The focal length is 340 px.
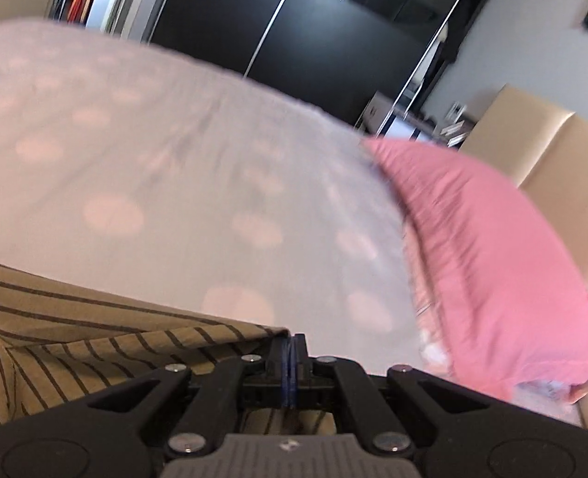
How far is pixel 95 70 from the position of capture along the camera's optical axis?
0.60 m

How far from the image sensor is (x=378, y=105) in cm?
153.0

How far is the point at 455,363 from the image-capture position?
0.37 m

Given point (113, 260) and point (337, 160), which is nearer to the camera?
point (113, 260)

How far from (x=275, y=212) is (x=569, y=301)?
0.49 m

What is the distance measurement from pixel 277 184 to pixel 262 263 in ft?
0.67

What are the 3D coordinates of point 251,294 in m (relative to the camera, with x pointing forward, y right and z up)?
(0.314, -0.039, -0.050)

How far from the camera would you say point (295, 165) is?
630mm

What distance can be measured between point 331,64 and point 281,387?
2.05 meters

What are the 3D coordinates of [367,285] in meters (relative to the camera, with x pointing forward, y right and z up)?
(0.419, 0.091, -0.057)

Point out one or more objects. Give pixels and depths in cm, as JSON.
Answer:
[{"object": "cream headboard", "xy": [575, 169], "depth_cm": 72.6}, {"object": "striped shirt", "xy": [41, 346], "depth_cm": 13.8}, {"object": "pink pillow", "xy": [492, 262], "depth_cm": 47.5}]

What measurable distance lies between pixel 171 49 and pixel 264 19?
56.9cm

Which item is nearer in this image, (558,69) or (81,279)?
(81,279)

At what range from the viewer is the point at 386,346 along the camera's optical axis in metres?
0.34

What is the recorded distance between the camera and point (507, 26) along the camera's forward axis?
4.614ft

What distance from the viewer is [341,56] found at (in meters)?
1.81

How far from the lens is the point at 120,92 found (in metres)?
0.56

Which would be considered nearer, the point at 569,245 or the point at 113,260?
the point at 113,260
